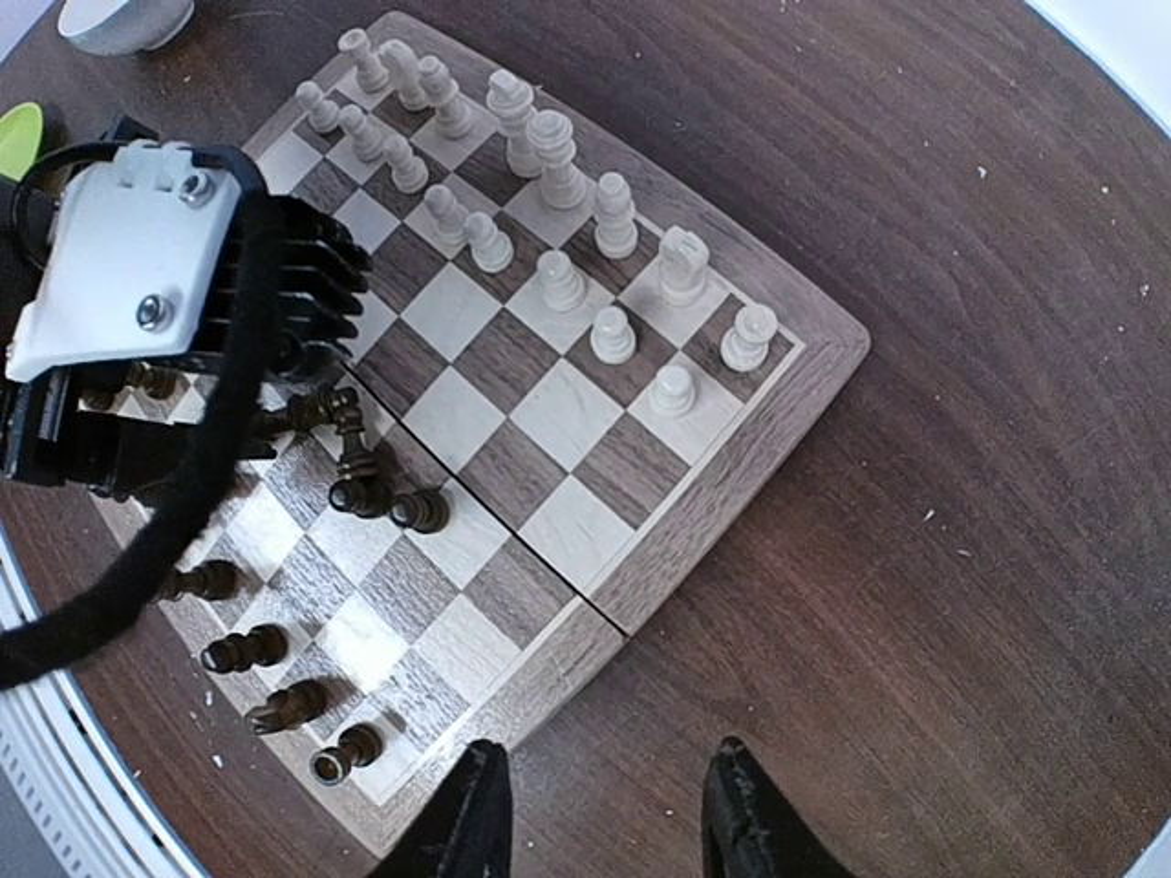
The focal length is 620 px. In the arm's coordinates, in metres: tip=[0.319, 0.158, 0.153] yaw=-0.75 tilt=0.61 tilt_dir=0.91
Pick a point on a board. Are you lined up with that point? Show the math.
Board: pixel (449, 639)
Going straight down, the gripper lands at: (628, 643)
Gap right in the picture ≈ -0.064 m
Gap up in the picture ≈ 0.004 m
Picture right, in the arm's axes = (cos(yaw), sin(yaw)) = (cos(-0.75), sin(-0.75)) = (0.732, -0.682)
Picture up, in the arm's axes = (-sin(yaw), cos(yaw)) = (0.682, 0.732)
Move = gap right × picture right + gap up × picture up = -0.064 × (0.732, -0.682) + 0.004 × (0.682, 0.732) = (-0.044, 0.047) m
Goal = tip + move = (0.319, 0.158) + (-0.044, 0.047) = (0.275, 0.205) m
Length of the move = √((-0.044)² + 0.047²) = 0.064 m
Lined up (within 0.02 m)? 0.064 ≥ 0.02, so no
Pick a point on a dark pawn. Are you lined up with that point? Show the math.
Dark pawn: pixel (262, 648)
Going straight down, the gripper lands at: (628, 643)
Gap right in the picture ≈ -0.137 m
Gap up in the picture ≈ -0.003 m
Picture right, in the arm's axes = (cos(yaw), sin(yaw)) = (cos(-0.75), sin(-0.75)) = (0.732, -0.682)
Picture up, in the arm's axes = (-sin(yaw), cos(yaw)) = (0.682, 0.732)
Move = gap right × picture right + gap up × picture up = -0.137 × (0.732, -0.682) + (-0.003) × (0.682, 0.732) = (-0.102, 0.091) m
Goal = tip + move = (0.319, 0.158) + (-0.102, 0.091) = (0.217, 0.249) m
Length of the move = √((-0.102)² + 0.091²) = 0.137 m
Lined up (within 0.02 m)? 0.137 ≥ 0.02, so no
